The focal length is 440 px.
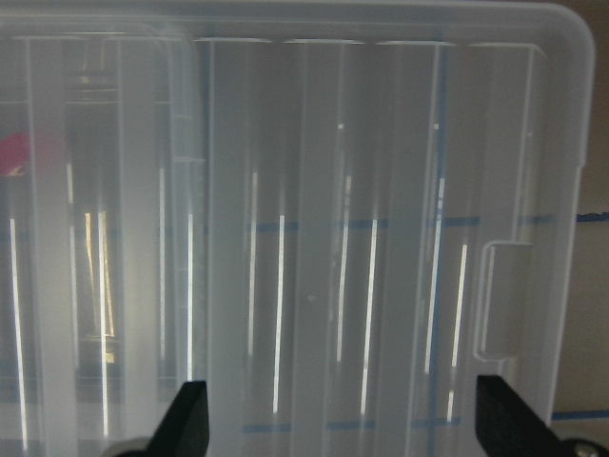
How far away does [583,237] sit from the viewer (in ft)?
1.61

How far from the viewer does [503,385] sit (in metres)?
0.13

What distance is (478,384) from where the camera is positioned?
145 millimetres

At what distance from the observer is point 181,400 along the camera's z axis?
5.12 inches

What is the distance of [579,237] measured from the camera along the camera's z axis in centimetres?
49.0

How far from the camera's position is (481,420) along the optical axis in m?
0.14

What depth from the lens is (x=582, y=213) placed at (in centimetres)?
48.7

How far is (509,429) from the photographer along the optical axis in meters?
0.12
